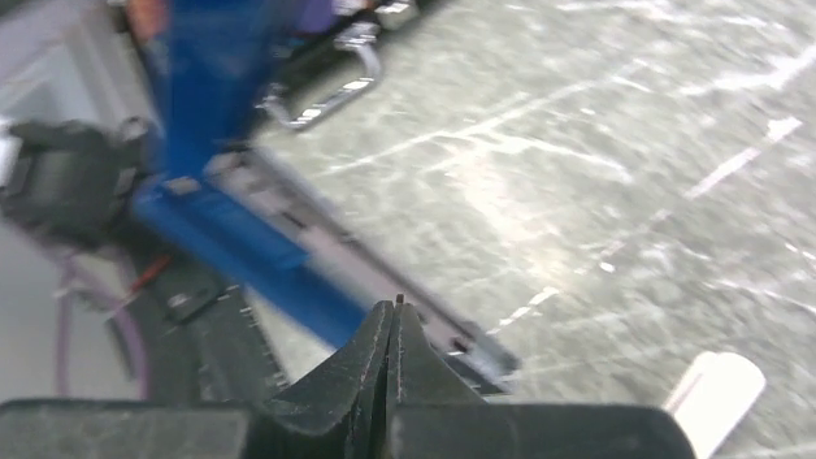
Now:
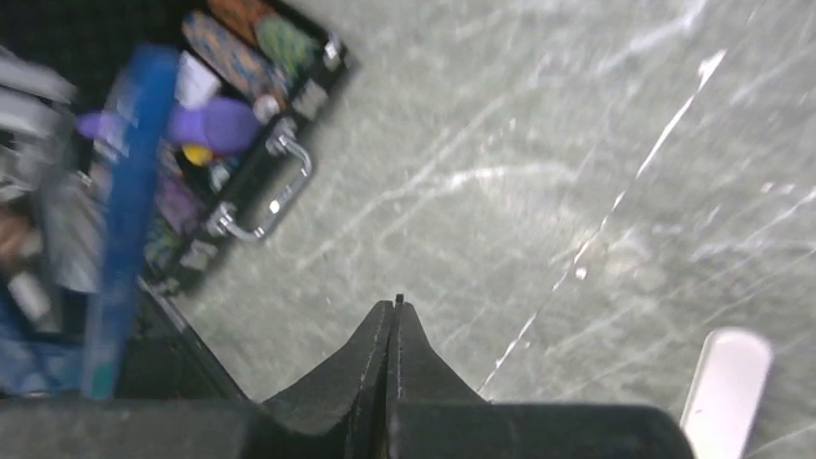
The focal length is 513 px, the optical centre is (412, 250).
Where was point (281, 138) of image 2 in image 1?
[354, 38]
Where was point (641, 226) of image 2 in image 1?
[674, 244]
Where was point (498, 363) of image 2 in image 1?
[503, 322]
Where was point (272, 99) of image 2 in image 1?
out of view
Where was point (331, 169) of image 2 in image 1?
[394, 88]
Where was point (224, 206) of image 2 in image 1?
[271, 83]
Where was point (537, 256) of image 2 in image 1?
[571, 239]
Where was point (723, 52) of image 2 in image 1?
[795, 120]
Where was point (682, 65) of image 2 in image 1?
[757, 117]
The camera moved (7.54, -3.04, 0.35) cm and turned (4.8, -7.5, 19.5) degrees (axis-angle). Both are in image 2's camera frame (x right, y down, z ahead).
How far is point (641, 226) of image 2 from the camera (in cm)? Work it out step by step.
Match in image 1: (674, 244)
Lens distortion: small
Without the rotation = (674, 244) rotated by (-4.8, 7.5, -19.5) degrees = (751, 182)
Disparity in x = 751 - 641 = 110 px
Pixels from centre = 751 - 412 = 339 px
Depth = (focal length * move right - pixels from centre * move ahead) / disparity = (513 * 7.54 - 339 * 0.35) / 110 = (3868.02 - 118.65) / 110 = 3749.37 / 110 = 34.1 cm
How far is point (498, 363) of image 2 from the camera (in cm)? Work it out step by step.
Match in image 1: (503, 322)
Lens distortion: small
Without the rotation = (503, 322) rotated by (-4.8, 7.5, -19.5) degrees = (602, 321)
Disparity in x = 602 - 498 = 104 px
Pixels from centre = 602 - 412 = 190 px
Depth = (focal length * move right - pixels from centre * move ahead) / disparity = (513 * 7.54 - 190 * 0.35) / 104 = (3868.02 - 66.5) / 104 = 3801.52 / 104 = 36.6 cm
